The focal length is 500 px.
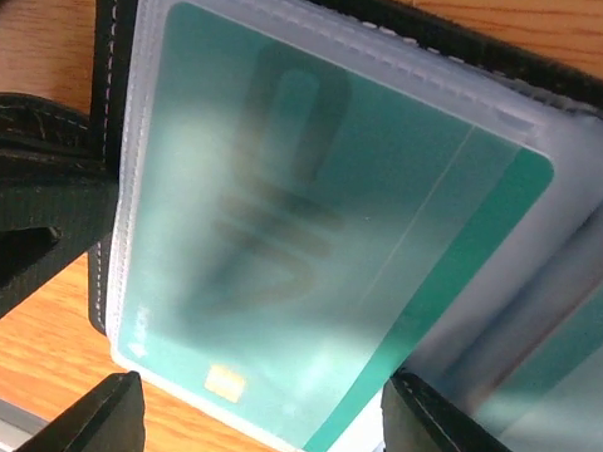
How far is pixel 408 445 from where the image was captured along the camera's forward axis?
8.4 cm

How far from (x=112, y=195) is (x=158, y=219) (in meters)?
0.011

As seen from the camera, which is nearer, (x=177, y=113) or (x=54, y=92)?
(x=177, y=113)

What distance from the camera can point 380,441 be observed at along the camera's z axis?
0.333 ft

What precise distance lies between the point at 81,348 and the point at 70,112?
0.270 ft

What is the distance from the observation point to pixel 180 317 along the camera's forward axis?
100 millimetres

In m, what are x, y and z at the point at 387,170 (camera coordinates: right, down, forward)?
(0.011, -0.008, 0.068)

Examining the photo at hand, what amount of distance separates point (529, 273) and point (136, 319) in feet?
0.254

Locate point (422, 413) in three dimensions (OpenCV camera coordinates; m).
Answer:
(0.019, 0.029, 0.078)

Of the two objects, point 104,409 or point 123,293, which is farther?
point 123,293

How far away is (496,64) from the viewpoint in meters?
0.066

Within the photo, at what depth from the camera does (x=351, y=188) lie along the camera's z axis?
0.071 metres

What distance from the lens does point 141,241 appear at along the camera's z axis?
0.093 metres

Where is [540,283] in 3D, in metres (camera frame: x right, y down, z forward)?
(0.033, 0.008, 0.070)

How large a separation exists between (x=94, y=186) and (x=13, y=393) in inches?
5.73

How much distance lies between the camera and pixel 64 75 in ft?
0.302

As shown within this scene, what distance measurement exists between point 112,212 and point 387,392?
0.063 m

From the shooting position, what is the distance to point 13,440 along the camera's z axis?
0.220 metres

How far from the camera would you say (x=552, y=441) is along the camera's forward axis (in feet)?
0.265
